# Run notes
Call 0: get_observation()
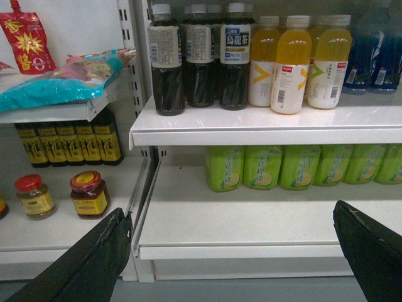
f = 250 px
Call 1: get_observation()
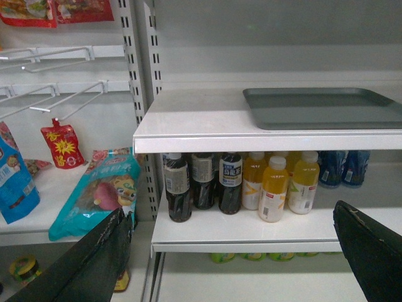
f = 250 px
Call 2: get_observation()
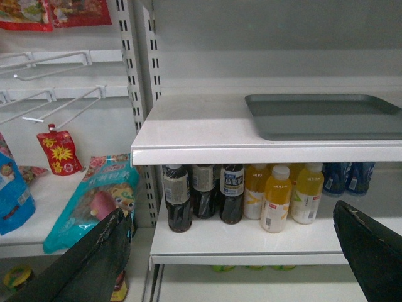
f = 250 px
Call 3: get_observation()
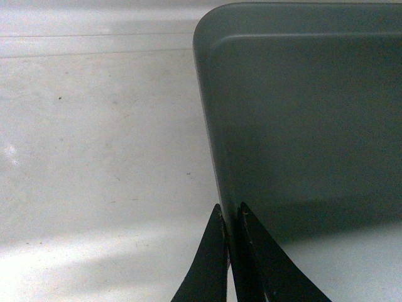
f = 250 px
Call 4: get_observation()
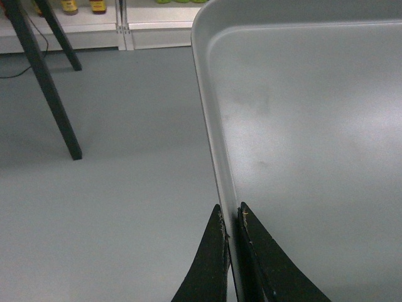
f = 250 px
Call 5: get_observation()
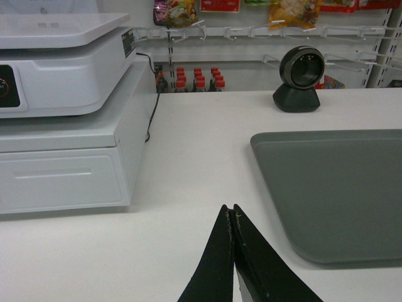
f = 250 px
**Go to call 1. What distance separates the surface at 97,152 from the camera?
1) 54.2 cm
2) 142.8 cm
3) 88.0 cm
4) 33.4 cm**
3) 88.0 cm

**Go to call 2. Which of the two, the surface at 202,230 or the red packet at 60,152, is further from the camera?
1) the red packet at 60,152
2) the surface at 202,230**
1) the red packet at 60,152

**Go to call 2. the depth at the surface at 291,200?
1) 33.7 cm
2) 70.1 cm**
2) 70.1 cm

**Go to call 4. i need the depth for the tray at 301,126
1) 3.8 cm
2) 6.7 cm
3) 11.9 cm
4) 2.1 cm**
3) 11.9 cm

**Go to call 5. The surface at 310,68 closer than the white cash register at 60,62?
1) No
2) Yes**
1) No

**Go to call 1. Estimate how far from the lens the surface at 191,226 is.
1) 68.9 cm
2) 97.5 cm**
1) 68.9 cm

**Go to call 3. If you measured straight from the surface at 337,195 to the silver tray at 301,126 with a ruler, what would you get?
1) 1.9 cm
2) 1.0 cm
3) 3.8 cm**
3) 3.8 cm

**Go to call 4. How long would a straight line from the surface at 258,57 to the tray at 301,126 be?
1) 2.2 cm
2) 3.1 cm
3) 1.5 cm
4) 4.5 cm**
4) 4.5 cm

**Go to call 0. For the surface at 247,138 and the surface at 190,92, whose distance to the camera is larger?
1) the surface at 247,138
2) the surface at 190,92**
2) the surface at 190,92

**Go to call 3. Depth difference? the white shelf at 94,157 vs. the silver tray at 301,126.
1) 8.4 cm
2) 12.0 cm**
1) 8.4 cm

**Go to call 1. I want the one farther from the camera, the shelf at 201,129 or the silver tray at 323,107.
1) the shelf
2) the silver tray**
2) the silver tray

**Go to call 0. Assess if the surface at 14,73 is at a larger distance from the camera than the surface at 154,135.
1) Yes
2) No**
1) Yes

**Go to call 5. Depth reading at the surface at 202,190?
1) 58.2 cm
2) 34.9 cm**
2) 34.9 cm

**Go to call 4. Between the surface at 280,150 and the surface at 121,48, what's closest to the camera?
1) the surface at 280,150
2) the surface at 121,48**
1) the surface at 280,150

